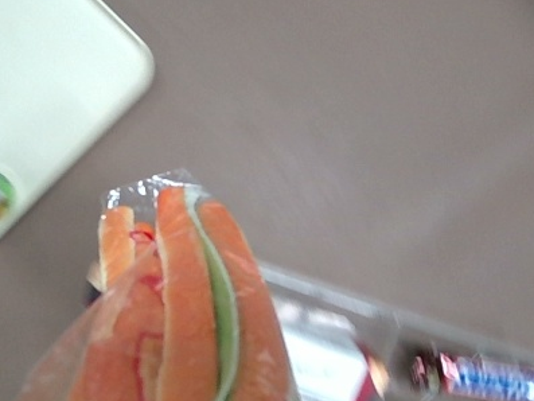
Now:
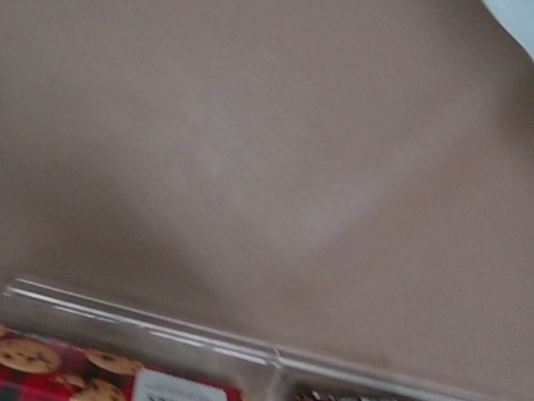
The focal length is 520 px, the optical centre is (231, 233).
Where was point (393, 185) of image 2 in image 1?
[505, 165]
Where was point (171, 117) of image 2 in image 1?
[307, 101]
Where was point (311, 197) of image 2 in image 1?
[428, 173]
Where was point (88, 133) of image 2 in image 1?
[237, 113]
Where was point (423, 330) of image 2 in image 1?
out of view
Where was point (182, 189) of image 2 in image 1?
[314, 161]
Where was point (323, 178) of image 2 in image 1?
[439, 156]
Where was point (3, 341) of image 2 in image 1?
hidden
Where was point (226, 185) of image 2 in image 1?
[353, 159]
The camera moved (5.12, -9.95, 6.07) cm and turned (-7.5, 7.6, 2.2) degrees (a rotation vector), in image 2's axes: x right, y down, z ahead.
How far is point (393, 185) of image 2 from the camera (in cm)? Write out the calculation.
Match in image 1: (505, 165)
Lens distortion: small
Corrected for the turn = (505, 165) rotated by (7.5, -7.6, -2.2) degrees = (424, 91)
Disparity in y = 91 - 185 = -94 px
Pixels from centre = 91 - 233 = -142 px
Depth = (focal length * move down - pixels from centre * move ahead) / disparity = (520 * (-9.95) - (-142) * 6.07) / (-94) = (-5174 - (-861.94)) / (-94) = -4312.06 / (-94) = 45.9 cm
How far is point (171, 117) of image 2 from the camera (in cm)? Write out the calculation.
Match in image 1: (307, 101)
Lens distortion: small
Corrected for the turn = (307, 101) rotated by (7.5, -7.6, -2.2) degrees = (233, 26)
Disparity in y = 26 - 117 = -91 px
Pixels from centre = 26 - 233 = -207 px
Depth = (focal length * move down - pixels from centre * move ahead) / disparity = (520 * (-9.95) - (-207) * 6.07) / (-91) = (-5174 - (-1256.49)) / (-91) = -3917.51 / (-91) = 43.0 cm
